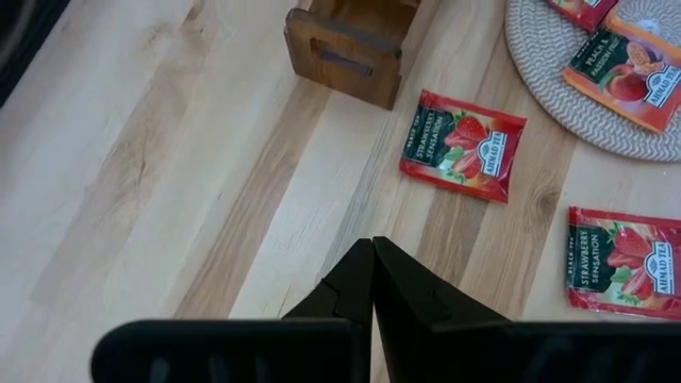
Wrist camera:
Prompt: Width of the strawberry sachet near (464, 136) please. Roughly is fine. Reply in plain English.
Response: About 7 centimeters across.

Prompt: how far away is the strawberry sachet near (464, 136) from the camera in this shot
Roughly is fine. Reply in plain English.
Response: I'd say 24 centimeters.

